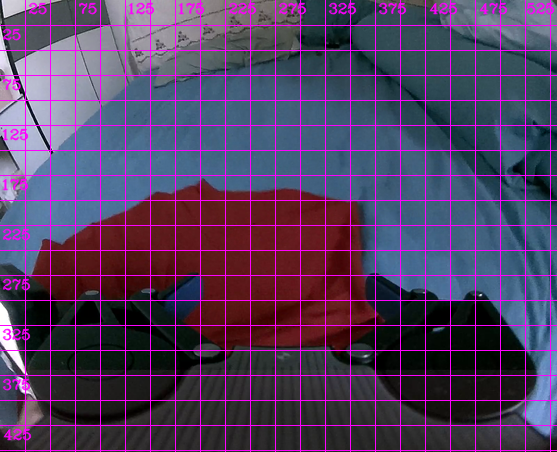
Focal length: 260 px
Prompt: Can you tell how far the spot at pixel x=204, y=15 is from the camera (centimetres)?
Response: 101.7 centimetres.

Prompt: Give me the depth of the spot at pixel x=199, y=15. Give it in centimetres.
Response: 101.3 centimetres.

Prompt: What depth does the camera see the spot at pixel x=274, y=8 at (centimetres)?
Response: 101.0 centimetres.

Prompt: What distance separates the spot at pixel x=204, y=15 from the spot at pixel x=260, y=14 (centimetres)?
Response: 31.1 centimetres.

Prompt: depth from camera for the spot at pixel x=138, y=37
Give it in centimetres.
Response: 105.3 centimetres.

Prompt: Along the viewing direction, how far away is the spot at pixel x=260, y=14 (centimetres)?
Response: 102.8 centimetres.

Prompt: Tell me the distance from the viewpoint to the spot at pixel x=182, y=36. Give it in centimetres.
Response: 108.4 centimetres.

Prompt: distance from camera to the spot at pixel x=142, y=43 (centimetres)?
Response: 108.2 centimetres.

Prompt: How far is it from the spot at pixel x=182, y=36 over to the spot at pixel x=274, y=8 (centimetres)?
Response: 53.1 centimetres.

